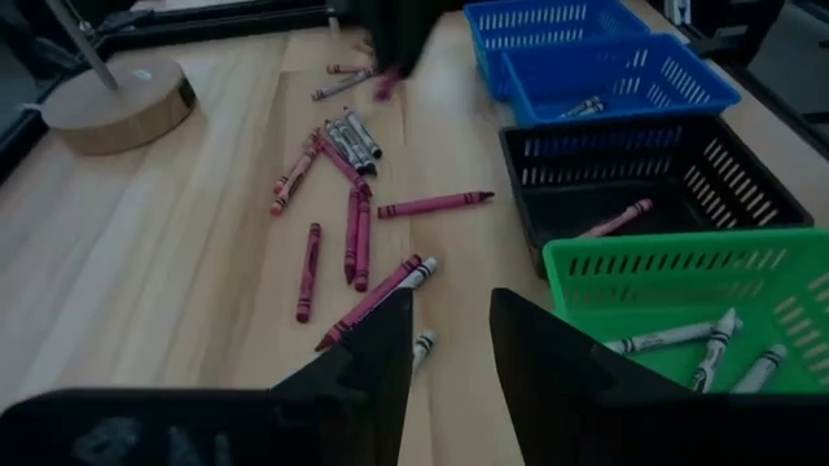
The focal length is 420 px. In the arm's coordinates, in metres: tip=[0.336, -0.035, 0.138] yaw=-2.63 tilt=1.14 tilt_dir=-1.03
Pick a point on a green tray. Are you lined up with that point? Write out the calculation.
Green tray: pixel (637, 285)
Where the gripper would land if it went straight down: below the picture
Offset right in the picture ~ 0.111 m
Offset up in the picture ~ 0.090 m
Picture right, in the arm's axes = (cos(yaw), sin(yaw)) = (cos(-2.63), sin(-2.63)) = (-0.872, -0.490)
Picture up, in the arm's axes = (-sin(yaw), cos(yaw)) = (0.490, -0.872)
Move = offset right * picture right + offset up * picture up = 0.111 * (-0.872, -0.490) + 0.090 * (0.490, -0.872) = (-0.053, -0.133) m
Goal = tip + move = (0.336, -0.035) + (-0.053, -0.133) = (0.283, -0.168) m
Length of the move = sqrt((-0.053)**2 + (-0.133)**2) = 0.143 m
Lined up (within 0.02 m)? 0.143 >= 0.02, so no
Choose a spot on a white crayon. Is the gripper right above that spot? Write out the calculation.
White crayon: pixel (772, 361)
Where the gripper would land if it went straight down: below the picture
Offset right in the picture ~ 0.172 m
Offset up in the picture ~ 0.048 m
Picture right, in the arm's axes = (cos(yaw), sin(yaw)) = (cos(-2.63), sin(-2.63)) = (-0.872, -0.490)
Picture up, in the arm's axes = (-sin(yaw), cos(yaw)) = (0.490, -0.872)
Move = offset right * picture right + offset up * picture up = 0.172 * (-0.872, -0.490) + 0.048 * (0.490, -0.872) = (-0.126, -0.126) m
Goal = tip + move = (0.336, -0.035) + (-0.126, -0.126) = (0.210, -0.161) m
Length of the move = sqrt((-0.126)**2 + (-0.126)**2) = 0.178 m
Lined up (within 0.02 m)? 0.178 >= 0.02, so no
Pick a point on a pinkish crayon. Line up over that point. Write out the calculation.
Pinkish crayon: pixel (442, 202)
Where the gripper would land if it went straight down: below the picture
Offset right in the picture ~ 0.000 m
Offset up in the picture ~ 0.186 m
Picture right, in the arm's axes = (cos(yaw), sin(yaw)) = (cos(-2.63), sin(-2.63)) = (-0.872, -0.490)
Picture up, in the arm's axes = (-sin(yaw), cos(yaw)) = (0.490, -0.872)
Move = offset right * picture right + offset up * picture up = 0.000 * (-0.872, -0.490) + 0.186 * (0.490, -0.872) = (0.091, -0.162) m
Goal = tip + move = (0.336, -0.035) + (0.091, -0.162) = (0.427, -0.197) m
Length of the move = sqrt(0.091**2 + (-0.162)**2) = 0.186 m
Lined up already (within 0.02 m)? 0.186 >= 0.02, so no
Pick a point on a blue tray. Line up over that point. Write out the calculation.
Blue tray: pixel (640, 71)
Where the gripper would land if it went straight down: below the picture
Offset right in the picture ~ 0.192 m
Offset up in the picture ~ 0.317 m
Picture right, in the arm's axes = (cos(yaw), sin(yaw)) = (cos(-2.63), sin(-2.63)) = (-0.872, -0.490)
Picture up, in the arm's axes = (-sin(yaw), cos(yaw)) = (0.490, -0.872)
Move = offset right * picture right + offset up * picture up = 0.192 * (-0.872, -0.490) + 0.317 * (0.490, -0.872) = (-0.012, -0.371) m
Goal = tip + move = (0.336, -0.035) + (-0.012, -0.371) = (0.324, -0.406) m
Length of the move = sqrt((-0.012)**2 + (-0.371)**2) = 0.371 m
Lined up already (within 0.02 m)? 0.371 >= 0.02, so no
